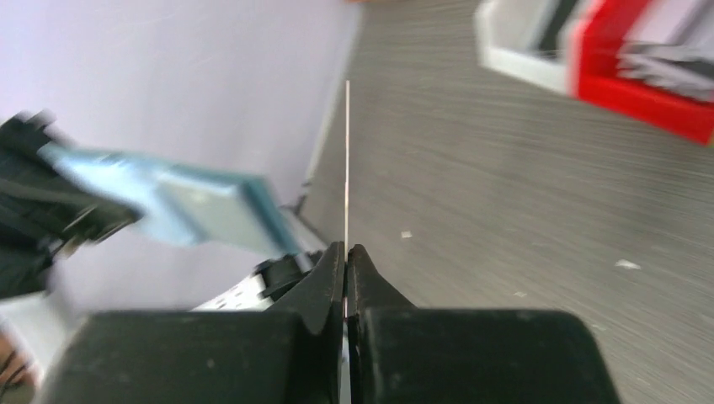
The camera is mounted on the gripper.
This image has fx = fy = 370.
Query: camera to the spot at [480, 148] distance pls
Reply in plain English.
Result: Measured from the camera, the spot at [480, 148] is 460 mm away.
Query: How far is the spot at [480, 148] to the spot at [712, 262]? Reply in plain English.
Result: Taking depth into account, the spot at [480, 148] and the spot at [712, 262] are 245 mm apart.
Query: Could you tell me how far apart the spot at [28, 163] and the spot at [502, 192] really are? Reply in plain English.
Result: distance from the spot at [28, 163] to the spot at [502, 192] is roughly 450 mm
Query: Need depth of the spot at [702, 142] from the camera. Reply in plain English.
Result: The spot at [702, 142] has a depth from the camera of 270 mm.
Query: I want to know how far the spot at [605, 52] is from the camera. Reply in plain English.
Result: The photo places the spot at [605, 52] at a depth of 320 mm.
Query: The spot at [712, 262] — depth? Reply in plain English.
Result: The spot at [712, 262] has a depth from the camera of 278 mm.
